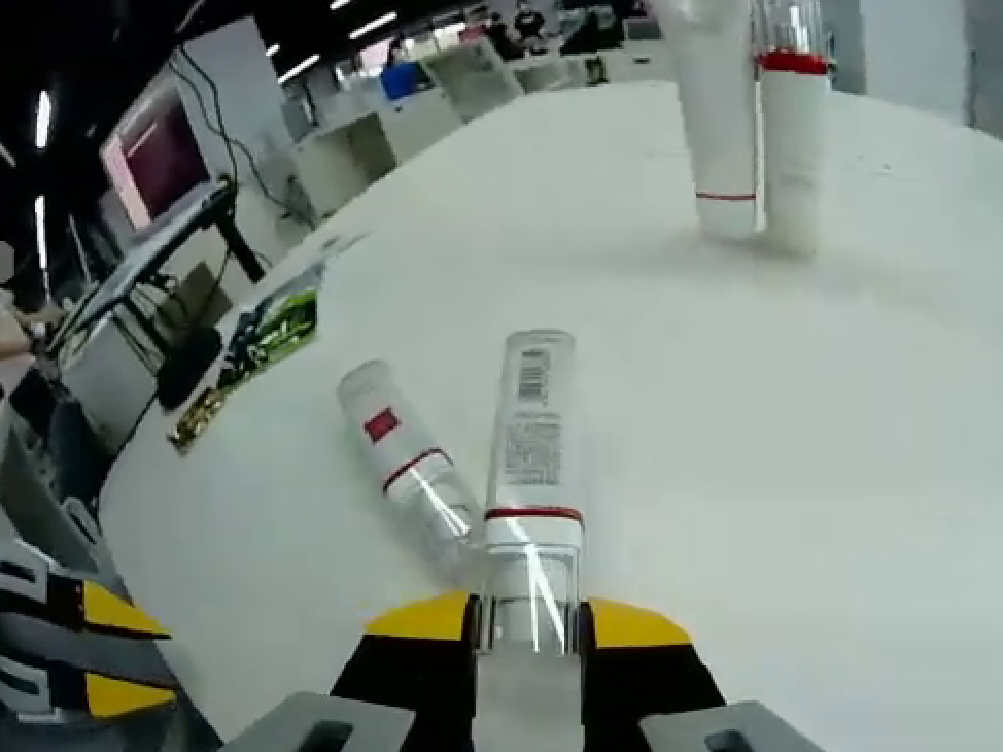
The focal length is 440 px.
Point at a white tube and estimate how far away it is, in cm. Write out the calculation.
Position in the image: (532, 511)
Edge pixels: (490, 489), (578, 493)
Span in the image = √((578 − 490)² + (493 − 489)²) = 88 px
True span ≈ 2.4 cm
Distance = focal length × true span ÷ span in the image = 440 × 2.4 ÷ 88 = 12.0 cm
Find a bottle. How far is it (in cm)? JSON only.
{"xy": [423, 485], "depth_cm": 15.1}
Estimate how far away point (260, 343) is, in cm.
33.0
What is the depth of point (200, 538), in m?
0.200
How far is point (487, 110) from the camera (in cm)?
162.7
